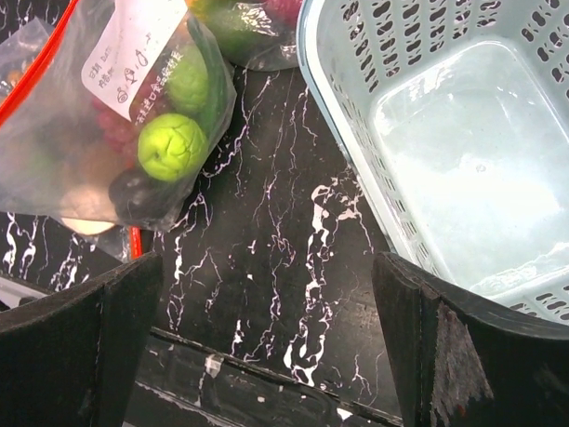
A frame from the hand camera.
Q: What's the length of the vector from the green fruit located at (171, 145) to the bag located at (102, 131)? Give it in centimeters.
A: Approximately 6.0 cm.
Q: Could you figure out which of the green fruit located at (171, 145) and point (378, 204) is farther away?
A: The green fruit located at (171, 145).
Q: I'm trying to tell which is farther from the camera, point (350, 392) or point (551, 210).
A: Point (350, 392).
